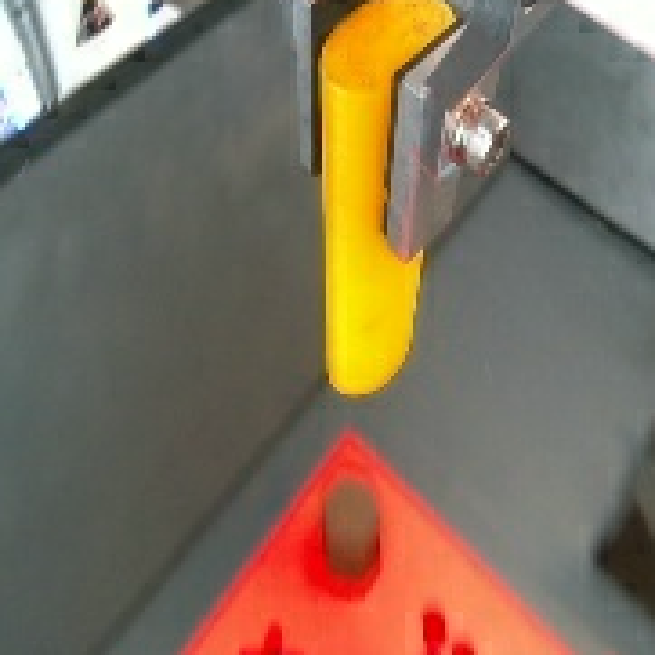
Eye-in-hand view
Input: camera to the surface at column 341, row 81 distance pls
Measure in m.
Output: 0.124
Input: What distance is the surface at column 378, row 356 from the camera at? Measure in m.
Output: 0.184
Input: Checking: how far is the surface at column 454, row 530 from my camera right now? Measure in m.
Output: 0.400
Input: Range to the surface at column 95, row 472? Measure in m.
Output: 0.360
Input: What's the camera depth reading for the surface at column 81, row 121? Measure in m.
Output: 0.349
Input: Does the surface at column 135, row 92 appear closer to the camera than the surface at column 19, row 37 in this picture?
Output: Yes
